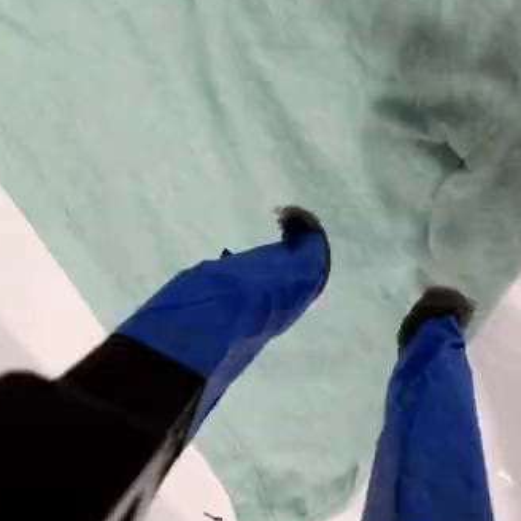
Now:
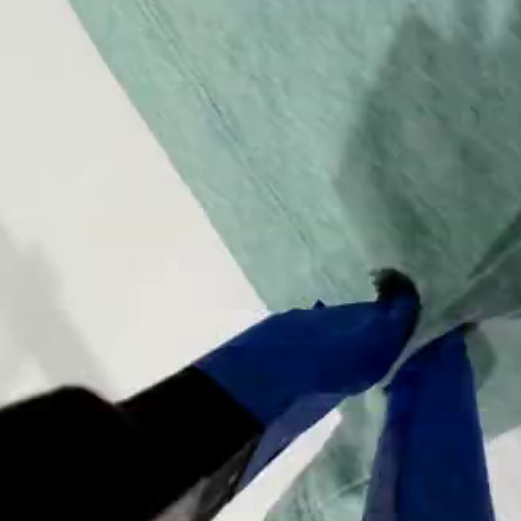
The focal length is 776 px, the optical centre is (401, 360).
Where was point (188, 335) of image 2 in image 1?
[70, 283]
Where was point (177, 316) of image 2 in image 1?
[61, 271]
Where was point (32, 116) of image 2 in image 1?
out of view
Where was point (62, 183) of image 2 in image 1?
out of view
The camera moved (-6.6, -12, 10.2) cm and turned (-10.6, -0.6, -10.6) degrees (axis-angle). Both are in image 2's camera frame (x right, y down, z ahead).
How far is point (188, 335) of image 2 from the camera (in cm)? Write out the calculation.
In image 1: (70, 283)
Lens distortion: small
With the camera's turn undone = (70, 283) rotated by (10.6, 0.6, 10.6) degrees = (99, 73)
Parallax in y = 73 - 335 = -262 px
Pixels from centre = 73 - 360 = -287 px
Depth = (focal length * move down - pixels from centre * move ahead) / parallax = (776 * (-12) - (-287) * 10.2) / (-262) = (-9312 - (-2927.4)) / (-262) = -6384.6 / (-262) = 24.4 cm
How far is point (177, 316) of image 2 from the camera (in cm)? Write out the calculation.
In image 1: (61, 271)
Lens distortion: small
With the camera's turn undone = (61, 271) rotated by (10.6, 0.6, 10.6) degrees = (92, 58)
Parallax in y = 58 - 316 = -258 px
Pixels from centre = 58 - 360 = -302 px
Depth = (focal length * move down - pixels from centre * move ahead) / parallax = (776 * (-12) - (-302) * 10.2) / (-258) = (-9312 - (-3080.4)) / (-258) = -6231.6 / (-258) = 24.2 cm
